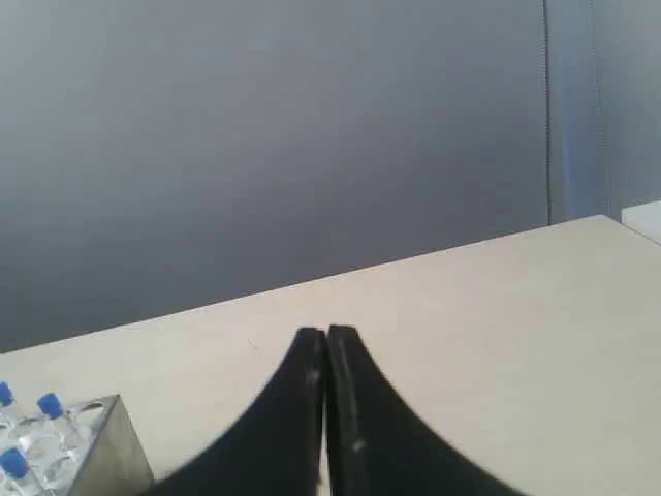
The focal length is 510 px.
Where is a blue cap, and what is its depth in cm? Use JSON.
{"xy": [49, 403], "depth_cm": 35.3}
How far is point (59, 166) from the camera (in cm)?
83.4
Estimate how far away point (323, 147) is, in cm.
87.5
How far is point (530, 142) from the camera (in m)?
0.93
